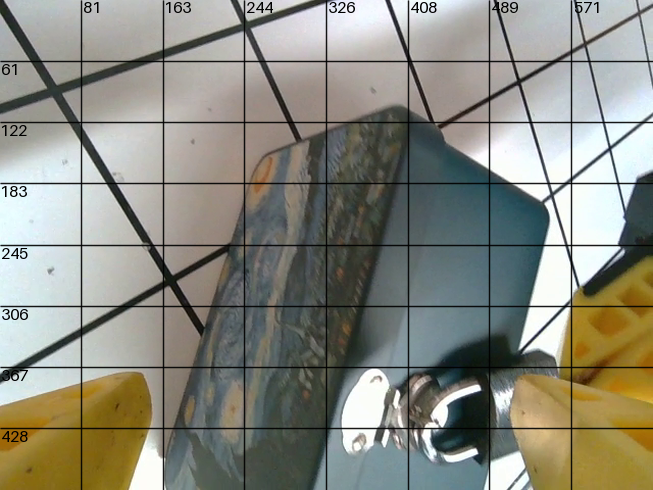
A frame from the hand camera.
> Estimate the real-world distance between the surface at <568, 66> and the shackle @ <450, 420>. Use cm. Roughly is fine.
About 35 centimeters, straight-line.
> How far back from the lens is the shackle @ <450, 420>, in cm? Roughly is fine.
Somewhere near 12 centimeters.
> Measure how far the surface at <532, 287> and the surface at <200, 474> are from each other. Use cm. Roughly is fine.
Approximately 15 centimeters.
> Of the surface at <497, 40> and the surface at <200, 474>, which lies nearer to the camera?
The surface at <200, 474>, I think.
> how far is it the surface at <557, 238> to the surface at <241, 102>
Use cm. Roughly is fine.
roughly 29 centimeters
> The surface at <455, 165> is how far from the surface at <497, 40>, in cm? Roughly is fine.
Just about 24 centimeters.
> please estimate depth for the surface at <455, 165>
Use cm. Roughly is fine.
Close to 12 centimeters.
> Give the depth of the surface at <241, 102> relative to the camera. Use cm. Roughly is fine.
Close to 22 centimeters.
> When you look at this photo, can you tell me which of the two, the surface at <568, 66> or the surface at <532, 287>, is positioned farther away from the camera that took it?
The surface at <568, 66>.
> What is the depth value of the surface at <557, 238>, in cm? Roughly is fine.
About 35 centimeters.
